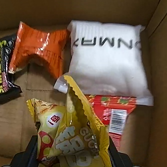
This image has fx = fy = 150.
What's the distance to the spot at pixel (48, 68) from the camera position? (in centimeters) A rough figure will do.
The camera is 22 centimetres from the spot at pixel (48, 68).
The spot at pixel (98, 85) is less than 10 centimetres from camera, true? True or false?
False
How far into the scene is the yellow snack bag near (79, 150), counting from the camera? (in centimeters) A rough figure will do.
It's about 8 centimetres away.
Estimate how far from the lens the spot at pixel (16, 22) is. (in centimeters) A rough figure will do.
The camera is 24 centimetres from the spot at pixel (16, 22).
Give me the range from the camera to the spot at pixel (119, 78). (in centimeters) A rough figure will do.
About 17 centimetres from the camera.
